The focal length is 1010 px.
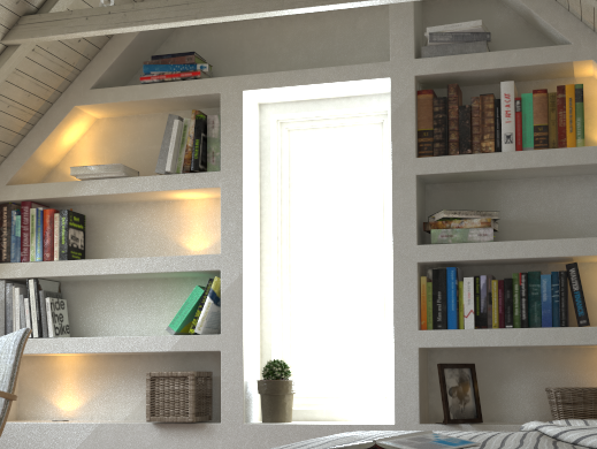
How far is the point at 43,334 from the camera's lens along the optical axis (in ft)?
13.9

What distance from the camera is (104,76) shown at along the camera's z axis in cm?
433

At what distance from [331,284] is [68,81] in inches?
54.8

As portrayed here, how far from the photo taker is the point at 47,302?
4.26 m

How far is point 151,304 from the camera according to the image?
14.2 feet

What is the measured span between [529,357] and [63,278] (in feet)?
6.42

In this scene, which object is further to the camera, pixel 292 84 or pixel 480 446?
pixel 292 84

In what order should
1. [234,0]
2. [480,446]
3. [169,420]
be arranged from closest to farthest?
[480,446]
[234,0]
[169,420]

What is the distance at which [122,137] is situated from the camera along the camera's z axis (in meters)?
4.47

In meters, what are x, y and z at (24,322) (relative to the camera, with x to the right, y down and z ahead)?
(-1.15, 0.42, 4.26)

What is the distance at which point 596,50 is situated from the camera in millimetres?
3723

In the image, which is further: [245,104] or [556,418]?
[245,104]

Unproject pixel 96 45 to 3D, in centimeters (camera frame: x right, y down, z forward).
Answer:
(-83, -73, 428)

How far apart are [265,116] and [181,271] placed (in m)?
0.75

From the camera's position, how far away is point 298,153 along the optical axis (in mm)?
4388

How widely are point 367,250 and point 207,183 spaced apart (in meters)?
0.72

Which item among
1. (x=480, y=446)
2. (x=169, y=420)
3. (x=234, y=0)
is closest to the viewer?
(x=480, y=446)

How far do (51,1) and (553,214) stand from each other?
2050 mm

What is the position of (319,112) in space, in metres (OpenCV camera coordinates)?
(0.09, -0.46, 4.23)

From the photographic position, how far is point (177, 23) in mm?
3651

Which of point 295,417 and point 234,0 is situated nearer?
point 234,0

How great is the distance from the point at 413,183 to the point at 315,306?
75cm

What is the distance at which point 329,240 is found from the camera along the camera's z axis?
14.1ft
